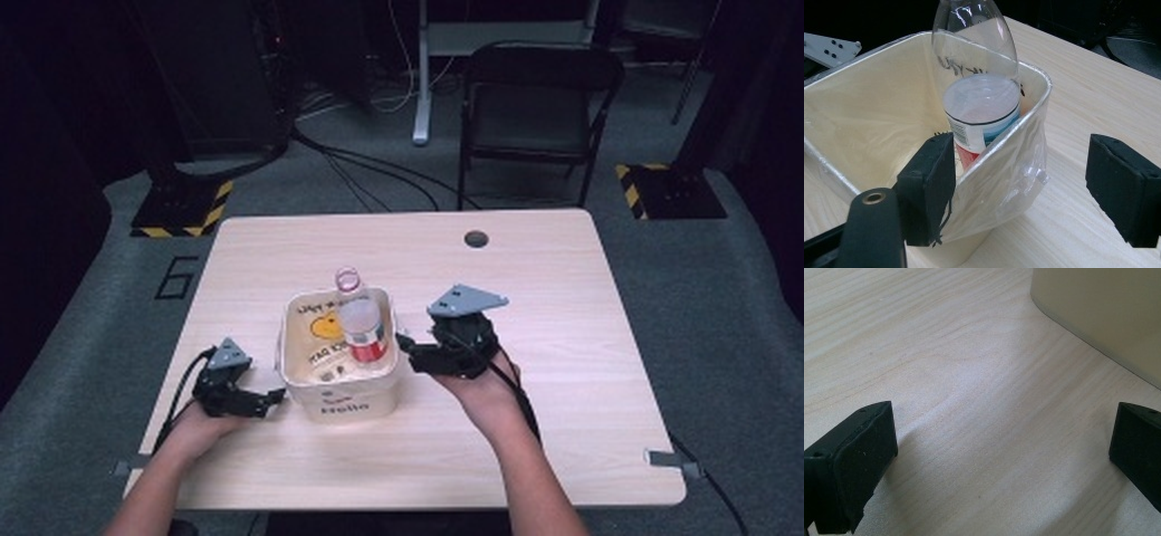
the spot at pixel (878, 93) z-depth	24.6 centimeters
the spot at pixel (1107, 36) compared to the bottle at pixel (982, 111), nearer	The bottle at pixel (982, 111)
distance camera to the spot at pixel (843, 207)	28.3 centimeters
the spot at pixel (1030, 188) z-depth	19.3 centimeters
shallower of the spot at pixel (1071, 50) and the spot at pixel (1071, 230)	The spot at pixel (1071, 230)
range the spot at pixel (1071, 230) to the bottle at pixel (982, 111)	16.7 centimeters
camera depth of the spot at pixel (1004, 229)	25.4 centimeters
